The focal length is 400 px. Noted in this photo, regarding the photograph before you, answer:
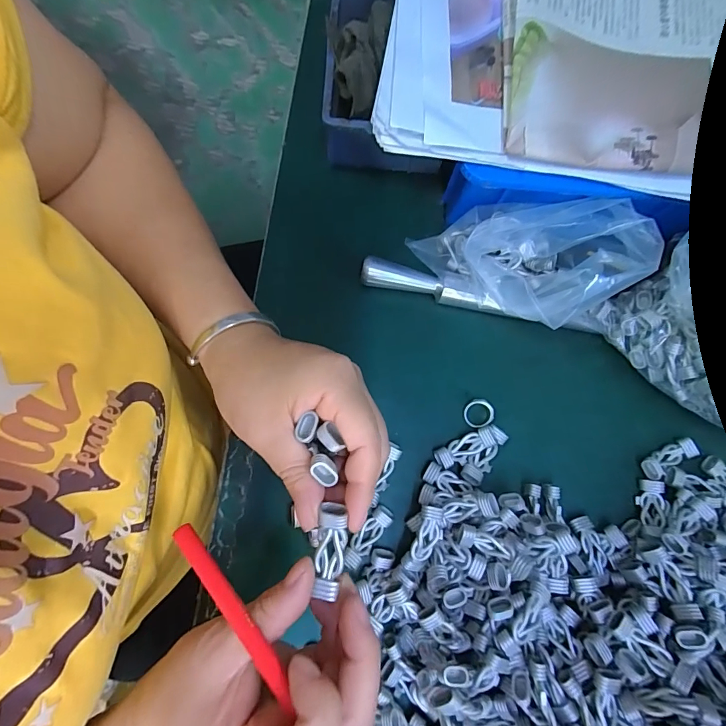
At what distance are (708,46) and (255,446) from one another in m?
0.357

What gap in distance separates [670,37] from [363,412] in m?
0.298

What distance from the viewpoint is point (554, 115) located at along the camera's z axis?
232mm

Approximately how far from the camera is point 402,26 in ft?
0.780

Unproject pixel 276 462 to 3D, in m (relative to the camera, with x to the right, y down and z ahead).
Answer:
(-0.042, 0.049, 0.195)

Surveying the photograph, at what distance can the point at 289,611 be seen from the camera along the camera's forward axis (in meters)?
0.184

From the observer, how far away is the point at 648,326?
274 mm

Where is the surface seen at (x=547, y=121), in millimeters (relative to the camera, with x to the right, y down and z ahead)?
(106, -139, 231)

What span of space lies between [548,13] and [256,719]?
0.387 metres

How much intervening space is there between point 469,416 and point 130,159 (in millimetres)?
274

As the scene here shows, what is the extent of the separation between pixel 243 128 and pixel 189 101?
190mm

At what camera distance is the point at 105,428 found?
17.1 cm

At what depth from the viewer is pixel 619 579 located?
274mm

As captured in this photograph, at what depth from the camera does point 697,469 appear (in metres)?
0.298

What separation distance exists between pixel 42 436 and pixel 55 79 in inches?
7.46

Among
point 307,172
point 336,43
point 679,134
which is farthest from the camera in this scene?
point 307,172

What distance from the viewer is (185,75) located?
4.008 feet

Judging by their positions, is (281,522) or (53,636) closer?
(53,636)

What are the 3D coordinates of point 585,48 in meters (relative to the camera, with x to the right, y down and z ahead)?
(0.134, -0.189, 0.240)

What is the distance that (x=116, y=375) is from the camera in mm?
172

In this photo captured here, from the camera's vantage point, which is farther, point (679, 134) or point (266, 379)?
point (679, 134)

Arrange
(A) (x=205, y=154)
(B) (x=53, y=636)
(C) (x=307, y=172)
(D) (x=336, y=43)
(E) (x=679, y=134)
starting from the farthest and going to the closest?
(A) (x=205, y=154) → (C) (x=307, y=172) → (D) (x=336, y=43) → (E) (x=679, y=134) → (B) (x=53, y=636)

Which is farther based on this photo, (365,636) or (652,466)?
(652,466)
